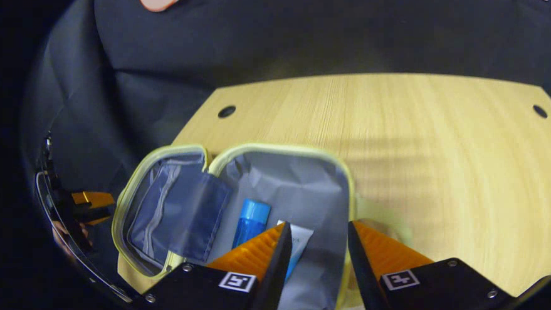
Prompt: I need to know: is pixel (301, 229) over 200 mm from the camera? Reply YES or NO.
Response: YES

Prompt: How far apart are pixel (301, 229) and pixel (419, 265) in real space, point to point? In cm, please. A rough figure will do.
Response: 21 cm

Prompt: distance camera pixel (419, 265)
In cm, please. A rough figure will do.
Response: 7 cm

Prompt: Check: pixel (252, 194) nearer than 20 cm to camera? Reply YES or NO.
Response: NO

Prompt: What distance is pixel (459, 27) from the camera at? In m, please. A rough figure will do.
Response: 0.19 m

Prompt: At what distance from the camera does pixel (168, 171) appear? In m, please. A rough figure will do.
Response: 0.40 m

